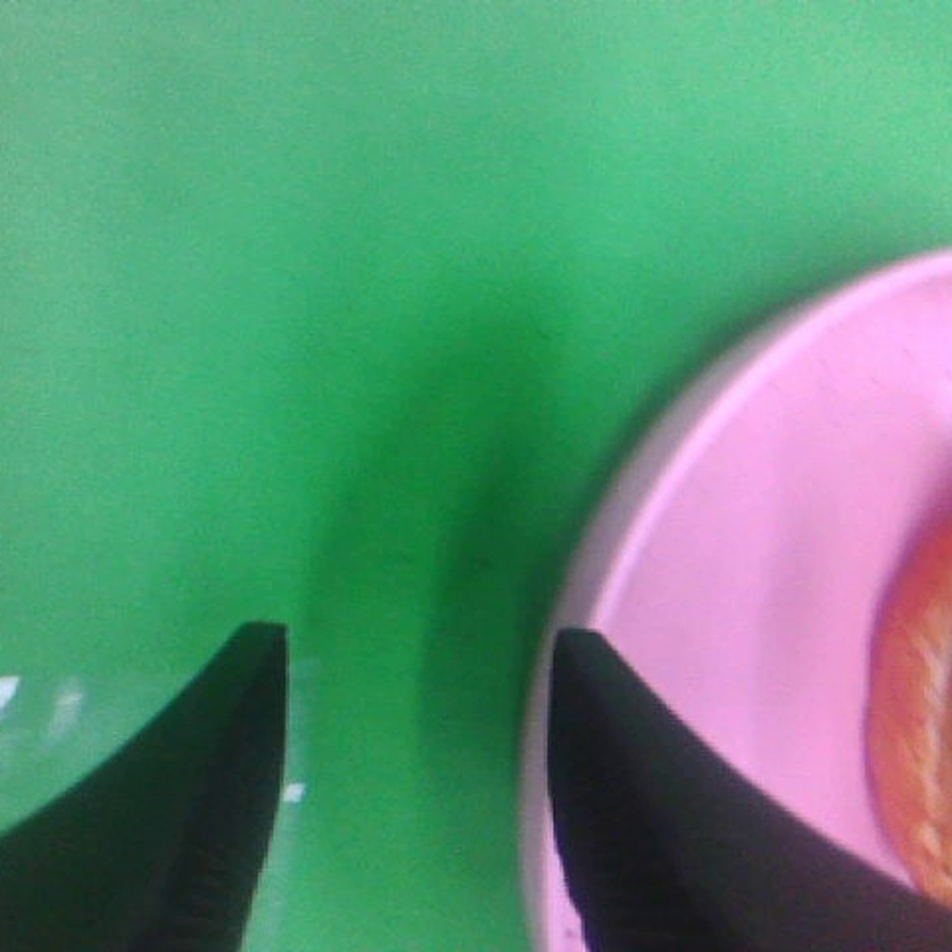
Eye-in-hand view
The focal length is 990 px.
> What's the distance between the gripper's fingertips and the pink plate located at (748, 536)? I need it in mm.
102 mm.
